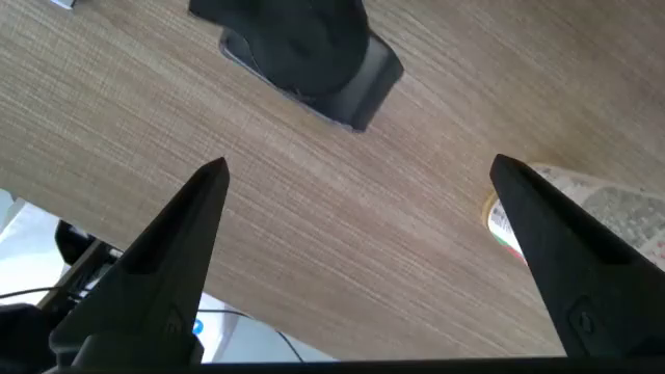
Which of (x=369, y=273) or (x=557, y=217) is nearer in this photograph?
(x=557, y=217)

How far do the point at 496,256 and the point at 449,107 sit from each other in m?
0.114

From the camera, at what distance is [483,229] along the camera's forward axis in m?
0.239

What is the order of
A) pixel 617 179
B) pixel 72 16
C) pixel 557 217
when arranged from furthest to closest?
pixel 617 179
pixel 72 16
pixel 557 217

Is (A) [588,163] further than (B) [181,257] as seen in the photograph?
Yes

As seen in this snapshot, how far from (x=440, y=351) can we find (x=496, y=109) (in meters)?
0.185

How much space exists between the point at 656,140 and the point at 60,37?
38.5cm

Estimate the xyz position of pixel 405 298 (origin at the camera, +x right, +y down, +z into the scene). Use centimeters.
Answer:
(5.5, 8.3, 24.9)

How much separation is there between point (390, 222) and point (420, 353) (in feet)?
0.370

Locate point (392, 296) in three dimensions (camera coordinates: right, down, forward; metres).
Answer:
(0.045, 0.081, 0.248)

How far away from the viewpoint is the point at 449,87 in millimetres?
215

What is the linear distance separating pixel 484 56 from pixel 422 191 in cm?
9.4

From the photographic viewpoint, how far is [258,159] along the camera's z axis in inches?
8.63

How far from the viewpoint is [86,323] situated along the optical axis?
0.208 feet

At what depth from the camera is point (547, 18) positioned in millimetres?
207

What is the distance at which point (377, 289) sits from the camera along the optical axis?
0.246 m

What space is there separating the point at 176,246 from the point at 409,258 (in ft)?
0.620

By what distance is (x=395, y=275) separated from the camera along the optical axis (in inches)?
9.61

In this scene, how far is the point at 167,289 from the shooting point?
74 millimetres

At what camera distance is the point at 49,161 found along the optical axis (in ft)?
0.696

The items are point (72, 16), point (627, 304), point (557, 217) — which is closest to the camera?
point (627, 304)

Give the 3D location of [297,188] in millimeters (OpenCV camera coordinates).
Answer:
(-22, 1, 225)

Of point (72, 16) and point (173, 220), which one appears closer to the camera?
point (173, 220)
